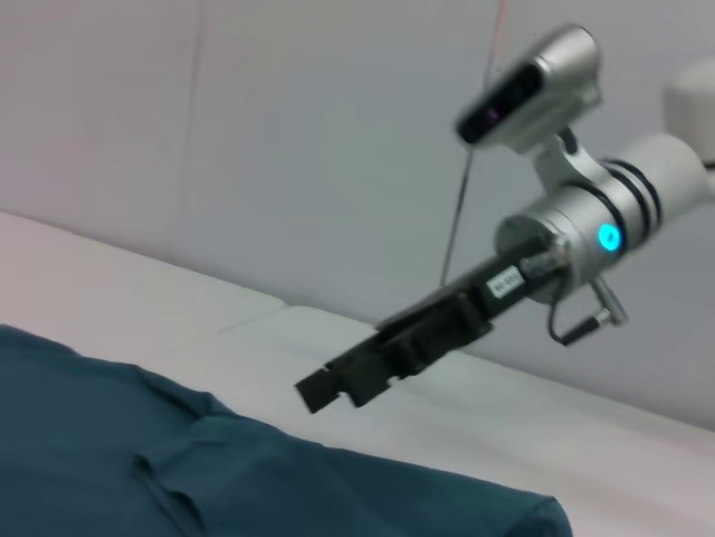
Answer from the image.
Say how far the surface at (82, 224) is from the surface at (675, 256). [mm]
795 mm.
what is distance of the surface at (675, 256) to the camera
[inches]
28.9 in.
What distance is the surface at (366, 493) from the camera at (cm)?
44.4 cm.
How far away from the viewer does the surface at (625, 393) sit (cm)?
77.3 cm.
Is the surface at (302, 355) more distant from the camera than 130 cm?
Nope.
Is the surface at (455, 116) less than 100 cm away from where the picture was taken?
Yep.
